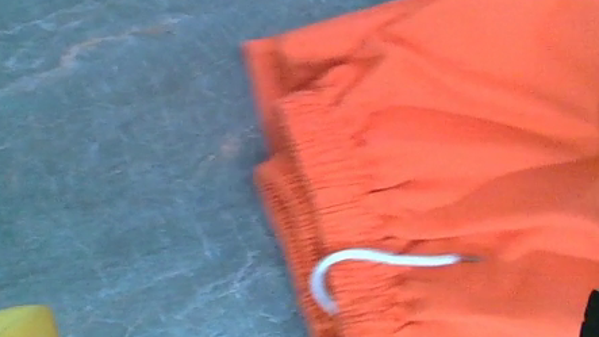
- I need to center on the white drawstring. Shift left or right?
- Right.
- How far forward along the gripper's axis does the white drawstring sit relative to the gripper's fingertips? I need it in metres. Round it.
- 0.16 m.
